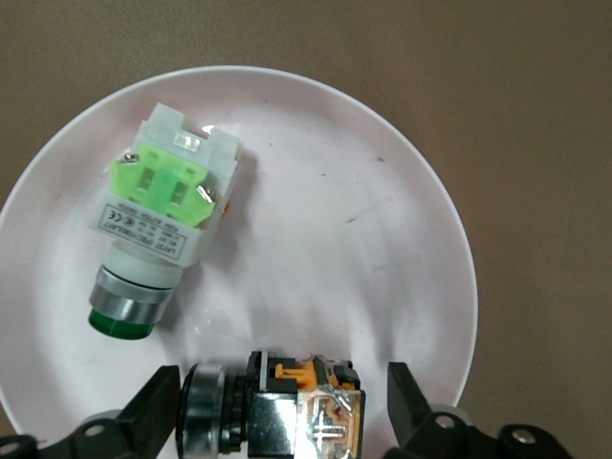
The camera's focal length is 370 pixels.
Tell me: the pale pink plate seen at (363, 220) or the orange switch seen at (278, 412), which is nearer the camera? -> The orange switch.
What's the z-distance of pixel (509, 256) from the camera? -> Approx. 157 millimeters.
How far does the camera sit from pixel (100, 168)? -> Approx. 147 millimeters.
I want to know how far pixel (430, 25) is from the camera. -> Approx. 150 millimeters.
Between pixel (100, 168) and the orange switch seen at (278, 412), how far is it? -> Approx. 117 millimeters.
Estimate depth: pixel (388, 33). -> Approx. 150 millimeters.
